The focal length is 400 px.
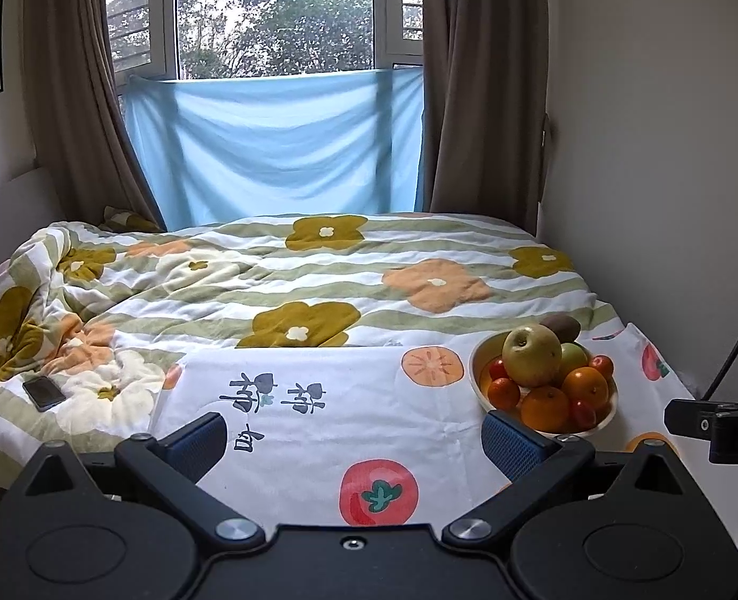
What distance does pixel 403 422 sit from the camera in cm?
43.7

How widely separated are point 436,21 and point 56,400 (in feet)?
5.649

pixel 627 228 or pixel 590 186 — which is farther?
pixel 590 186

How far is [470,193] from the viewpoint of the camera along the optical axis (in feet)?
5.363

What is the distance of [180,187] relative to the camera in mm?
1623

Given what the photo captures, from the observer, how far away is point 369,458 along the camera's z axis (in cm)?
39.3

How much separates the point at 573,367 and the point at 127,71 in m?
1.918

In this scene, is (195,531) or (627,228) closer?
(195,531)

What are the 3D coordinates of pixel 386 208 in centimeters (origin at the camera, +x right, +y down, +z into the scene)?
(8.2, -42.5, 181.7)

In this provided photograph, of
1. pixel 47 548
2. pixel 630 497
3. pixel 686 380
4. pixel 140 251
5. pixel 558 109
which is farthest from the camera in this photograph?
pixel 558 109

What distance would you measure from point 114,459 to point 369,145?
174.3 centimetres

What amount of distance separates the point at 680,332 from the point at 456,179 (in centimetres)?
106.8

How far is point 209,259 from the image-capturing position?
1.189 meters

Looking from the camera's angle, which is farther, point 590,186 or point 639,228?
point 590,186

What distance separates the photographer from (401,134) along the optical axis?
165.9 cm

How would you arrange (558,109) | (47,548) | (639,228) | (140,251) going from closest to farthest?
(47,548), (639,228), (140,251), (558,109)

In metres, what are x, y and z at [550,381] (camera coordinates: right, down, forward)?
(0.211, 0.091, 0.418)

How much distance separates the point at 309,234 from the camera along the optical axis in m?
1.359

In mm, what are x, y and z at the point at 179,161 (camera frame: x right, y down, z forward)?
(-841, -633, 1563)

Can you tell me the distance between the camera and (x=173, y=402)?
44.6 cm

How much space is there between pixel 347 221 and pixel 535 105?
93.0 cm

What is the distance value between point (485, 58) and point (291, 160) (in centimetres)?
92.6

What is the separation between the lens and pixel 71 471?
0.066 m
